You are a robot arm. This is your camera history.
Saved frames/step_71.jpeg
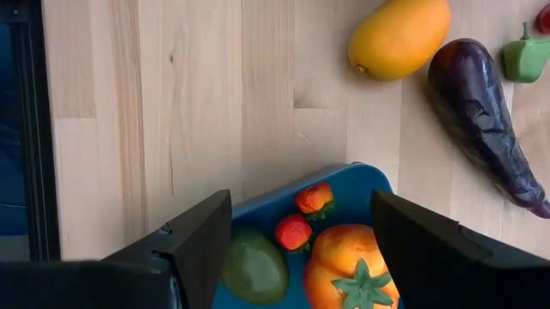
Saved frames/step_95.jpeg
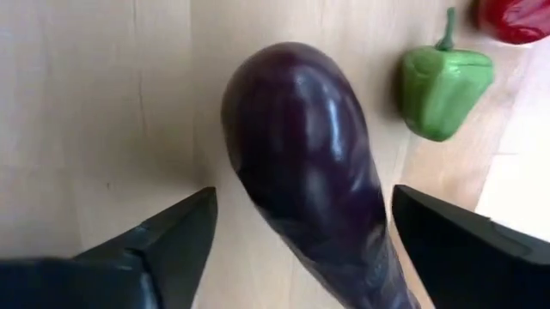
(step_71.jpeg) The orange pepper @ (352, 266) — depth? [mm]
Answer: 197
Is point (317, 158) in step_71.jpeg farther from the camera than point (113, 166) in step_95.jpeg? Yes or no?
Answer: Yes
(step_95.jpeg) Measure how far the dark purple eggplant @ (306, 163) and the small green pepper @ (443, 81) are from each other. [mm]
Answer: 64
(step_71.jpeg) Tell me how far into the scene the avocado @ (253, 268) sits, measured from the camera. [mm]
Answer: 216
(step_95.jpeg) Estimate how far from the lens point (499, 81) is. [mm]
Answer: 121
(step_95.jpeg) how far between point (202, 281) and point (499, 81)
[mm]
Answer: 163
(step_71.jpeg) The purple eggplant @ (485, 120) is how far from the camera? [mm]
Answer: 203
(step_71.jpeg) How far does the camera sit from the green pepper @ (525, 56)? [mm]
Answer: 213
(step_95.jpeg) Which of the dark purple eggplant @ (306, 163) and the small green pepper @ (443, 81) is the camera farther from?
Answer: small green pepper
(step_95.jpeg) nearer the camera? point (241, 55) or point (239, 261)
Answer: point (241, 55)
